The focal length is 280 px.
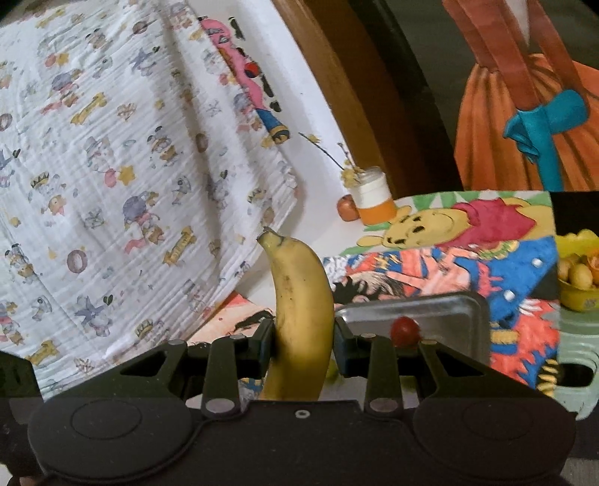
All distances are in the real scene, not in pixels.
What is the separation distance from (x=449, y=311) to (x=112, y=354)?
1.535 ft

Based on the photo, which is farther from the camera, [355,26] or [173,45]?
[355,26]

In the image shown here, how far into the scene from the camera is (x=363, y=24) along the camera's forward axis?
1.804ft

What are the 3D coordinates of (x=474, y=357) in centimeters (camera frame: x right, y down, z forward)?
(14.9, 8.6, 19.8)

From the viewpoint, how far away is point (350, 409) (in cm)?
5.6

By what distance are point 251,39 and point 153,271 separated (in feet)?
1.835

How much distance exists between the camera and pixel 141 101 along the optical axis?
35.0 centimetres

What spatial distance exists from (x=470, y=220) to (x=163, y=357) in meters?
0.466

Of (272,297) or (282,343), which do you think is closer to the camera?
(282,343)

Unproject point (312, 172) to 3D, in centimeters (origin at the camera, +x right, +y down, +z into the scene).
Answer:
(2.4, -19.9, 63.3)

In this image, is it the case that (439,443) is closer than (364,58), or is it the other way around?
(439,443)

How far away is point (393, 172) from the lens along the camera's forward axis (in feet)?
1.961

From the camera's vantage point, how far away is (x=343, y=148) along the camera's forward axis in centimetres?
62.6

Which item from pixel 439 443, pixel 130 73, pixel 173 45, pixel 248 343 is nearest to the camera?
pixel 439 443

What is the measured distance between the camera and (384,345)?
0.281 feet

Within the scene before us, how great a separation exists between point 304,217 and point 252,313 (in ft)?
0.842

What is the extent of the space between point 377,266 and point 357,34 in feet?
1.955

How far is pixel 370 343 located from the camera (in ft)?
0.311

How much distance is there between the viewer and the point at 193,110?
431 millimetres

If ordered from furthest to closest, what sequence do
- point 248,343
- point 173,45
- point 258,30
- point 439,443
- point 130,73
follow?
point 258,30 > point 173,45 > point 130,73 > point 248,343 > point 439,443

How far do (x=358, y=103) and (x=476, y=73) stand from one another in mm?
317

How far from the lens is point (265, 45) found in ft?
1.737

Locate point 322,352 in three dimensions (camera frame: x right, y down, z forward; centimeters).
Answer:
(0.9, 4.1, 11.6)
